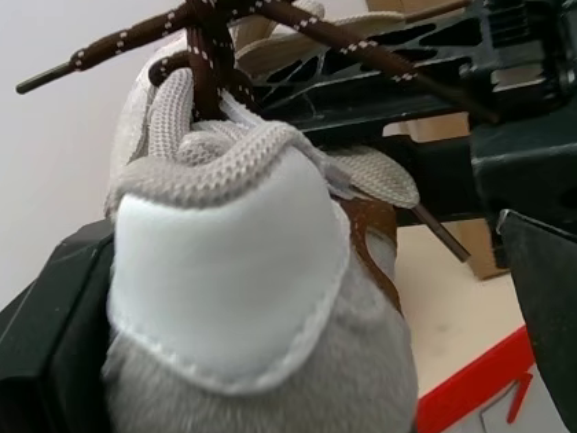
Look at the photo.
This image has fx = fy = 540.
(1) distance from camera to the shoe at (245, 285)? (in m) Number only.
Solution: 0.067
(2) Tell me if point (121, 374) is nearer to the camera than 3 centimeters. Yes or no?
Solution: no
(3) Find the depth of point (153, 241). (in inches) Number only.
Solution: 2.6
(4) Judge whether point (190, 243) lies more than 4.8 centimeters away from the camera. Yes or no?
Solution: yes
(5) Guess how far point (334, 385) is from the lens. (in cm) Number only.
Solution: 7.3
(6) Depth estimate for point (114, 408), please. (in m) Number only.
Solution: 0.070
